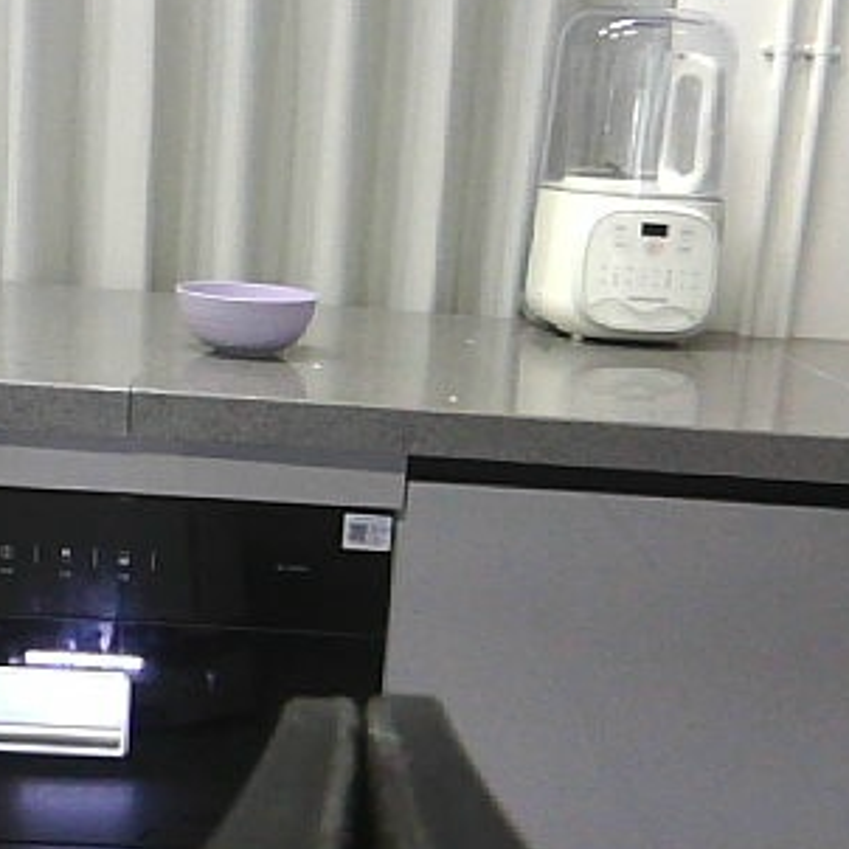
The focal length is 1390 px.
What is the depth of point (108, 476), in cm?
113.5
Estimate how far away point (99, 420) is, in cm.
111.1
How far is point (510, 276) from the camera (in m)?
1.757
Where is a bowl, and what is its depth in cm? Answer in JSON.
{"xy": [248, 316], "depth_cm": 125.7}
